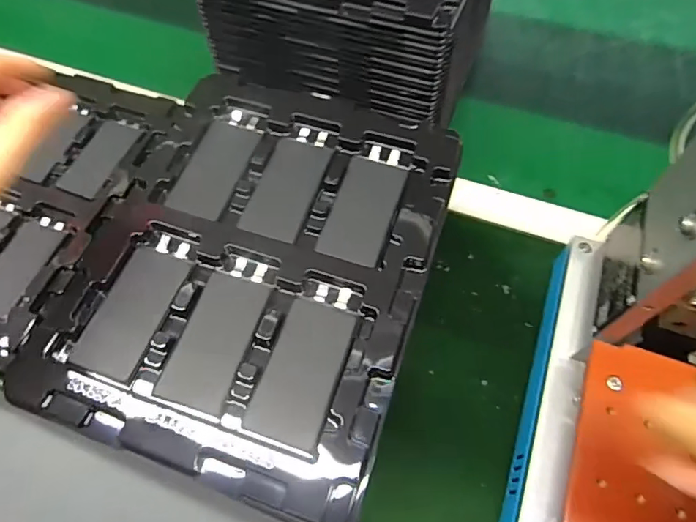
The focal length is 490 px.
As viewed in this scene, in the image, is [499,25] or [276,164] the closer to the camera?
[276,164]

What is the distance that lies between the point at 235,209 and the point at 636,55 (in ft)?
1.76

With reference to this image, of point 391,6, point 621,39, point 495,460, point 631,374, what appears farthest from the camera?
point 621,39

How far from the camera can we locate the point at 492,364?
1.377 ft

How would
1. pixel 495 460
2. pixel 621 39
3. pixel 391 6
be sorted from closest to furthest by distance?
pixel 391 6 < pixel 495 460 < pixel 621 39

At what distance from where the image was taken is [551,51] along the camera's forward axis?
580 millimetres

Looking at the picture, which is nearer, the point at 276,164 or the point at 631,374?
the point at 631,374

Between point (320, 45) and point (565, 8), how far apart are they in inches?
16.88

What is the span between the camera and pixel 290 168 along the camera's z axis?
0.36m

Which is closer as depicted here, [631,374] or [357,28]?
[631,374]

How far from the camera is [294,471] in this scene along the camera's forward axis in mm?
270

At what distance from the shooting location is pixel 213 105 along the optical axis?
1.259ft

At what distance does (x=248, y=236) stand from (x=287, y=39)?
0.587 ft

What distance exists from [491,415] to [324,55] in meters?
0.32

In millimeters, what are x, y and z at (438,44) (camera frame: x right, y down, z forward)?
(67, -162, 359)

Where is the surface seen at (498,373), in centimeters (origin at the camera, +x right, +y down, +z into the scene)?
(12.5, 9.2, 41.6)

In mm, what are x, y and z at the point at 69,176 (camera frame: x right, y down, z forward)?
(-259, -79, 454)

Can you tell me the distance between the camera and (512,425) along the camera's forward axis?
1.302 ft

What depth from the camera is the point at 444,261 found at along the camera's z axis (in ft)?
1.52

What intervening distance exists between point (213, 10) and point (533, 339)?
0.39m

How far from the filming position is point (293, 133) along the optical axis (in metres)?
0.38

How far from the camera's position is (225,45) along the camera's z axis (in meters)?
0.42

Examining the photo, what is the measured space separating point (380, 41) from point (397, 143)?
8.1 centimetres
